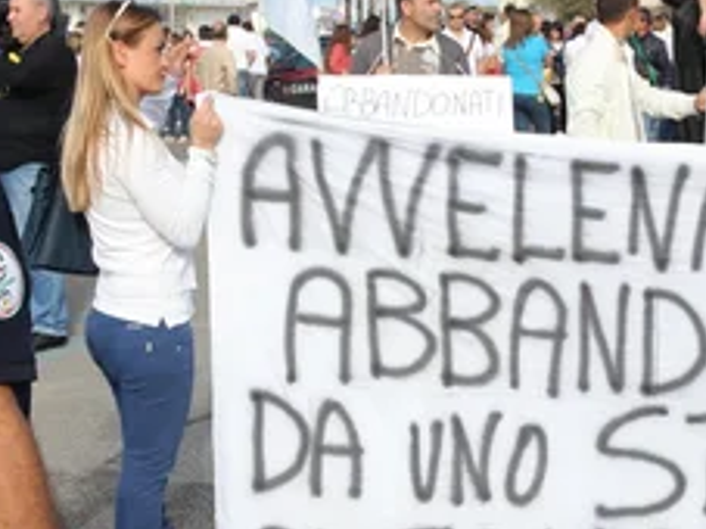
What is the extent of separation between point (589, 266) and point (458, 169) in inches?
18.1

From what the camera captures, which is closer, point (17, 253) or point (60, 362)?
point (17, 253)

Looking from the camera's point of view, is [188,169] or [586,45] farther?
[586,45]

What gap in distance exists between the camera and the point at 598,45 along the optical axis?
7.35 metres

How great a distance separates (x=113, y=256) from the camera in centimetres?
393

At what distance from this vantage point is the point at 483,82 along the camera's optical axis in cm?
691

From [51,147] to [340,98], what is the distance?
197cm

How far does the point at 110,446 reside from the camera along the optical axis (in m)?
6.17

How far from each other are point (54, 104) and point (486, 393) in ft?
14.5

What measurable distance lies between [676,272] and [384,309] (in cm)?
83

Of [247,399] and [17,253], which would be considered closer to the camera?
[17,253]

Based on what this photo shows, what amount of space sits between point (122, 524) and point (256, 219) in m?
0.95

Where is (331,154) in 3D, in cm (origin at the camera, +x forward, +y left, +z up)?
(404, 6, 31)

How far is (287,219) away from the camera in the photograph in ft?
13.3

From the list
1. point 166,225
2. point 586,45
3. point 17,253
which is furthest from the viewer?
point 586,45

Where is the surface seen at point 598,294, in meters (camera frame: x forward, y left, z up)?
(4.02, -0.70, -0.08)

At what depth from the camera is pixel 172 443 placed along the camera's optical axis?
4064 millimetres

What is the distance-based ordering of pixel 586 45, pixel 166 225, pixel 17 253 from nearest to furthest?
pixel 17 253 → pixel 166 225 → pixel 586 45

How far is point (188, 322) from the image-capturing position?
4.07 m

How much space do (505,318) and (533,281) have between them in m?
0.13

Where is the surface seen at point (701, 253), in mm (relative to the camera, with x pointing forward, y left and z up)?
(3989, -981, 31)

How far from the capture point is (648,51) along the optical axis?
43.1 ft

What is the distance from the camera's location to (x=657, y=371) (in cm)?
402
